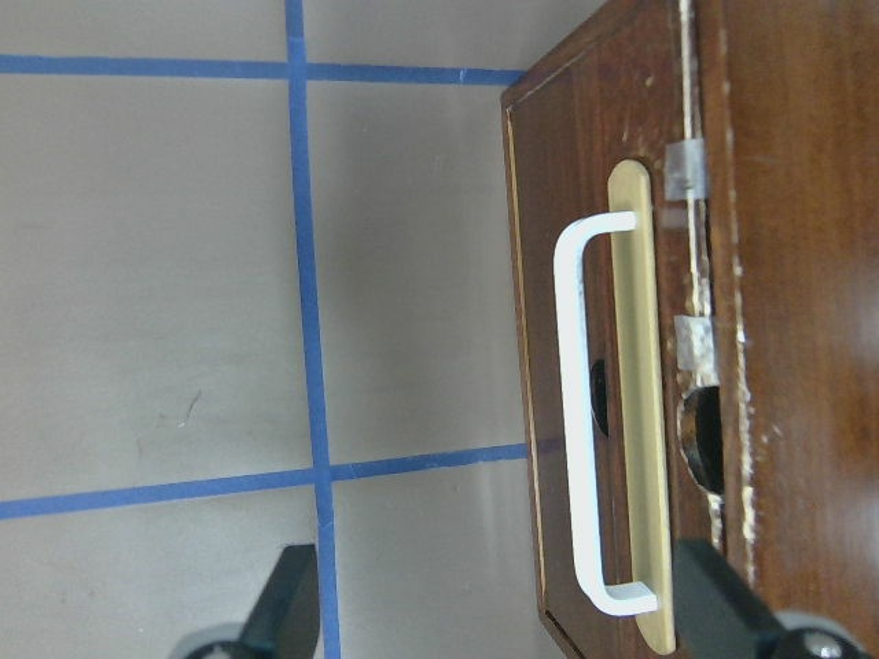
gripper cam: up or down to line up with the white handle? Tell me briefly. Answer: Down, in the image.
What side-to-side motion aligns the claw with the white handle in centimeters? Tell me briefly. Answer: Around 6.3 centimeters to the right.
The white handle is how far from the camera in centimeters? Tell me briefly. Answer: Estimated at 25.6 centimeters.
